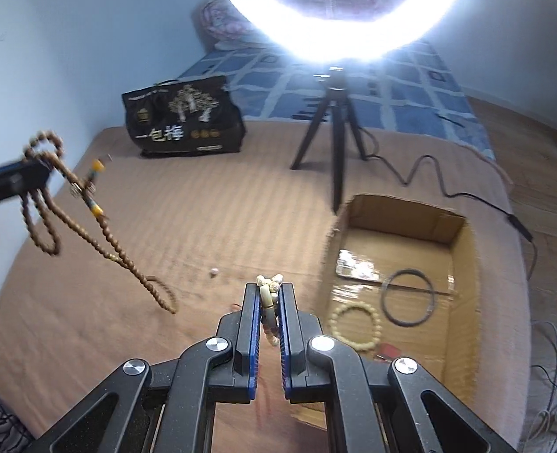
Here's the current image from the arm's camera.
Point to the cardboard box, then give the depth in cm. (457, 247), 30.0 centimeters
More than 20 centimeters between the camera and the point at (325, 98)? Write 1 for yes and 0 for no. 1
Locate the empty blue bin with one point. I can't tell, because I don't see any empty blue bin.
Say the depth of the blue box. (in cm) There isn't a blue box in this view.
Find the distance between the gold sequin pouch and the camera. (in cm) I can't answer that: there isn't a gold sequin pouch in the photo.
